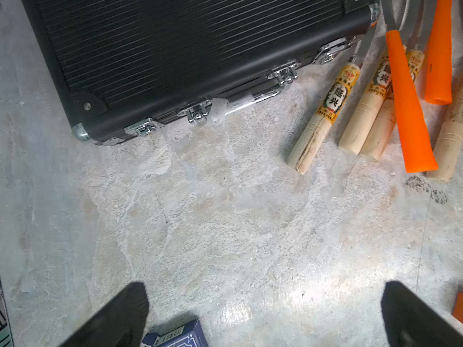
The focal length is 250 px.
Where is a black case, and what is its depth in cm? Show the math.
Position in the image: (174, 17)
Edges: (36, 35), (359, 35)
Size in pixels = 359 - 36 = 323 px
Physical size ~ 28.8 cm
Distance from the camera = focal length * physical size / size in pixels = 250 * 28.8 / 323 = 22.3 cm
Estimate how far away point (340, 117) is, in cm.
29.0
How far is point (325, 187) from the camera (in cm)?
28.7
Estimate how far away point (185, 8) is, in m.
0.22
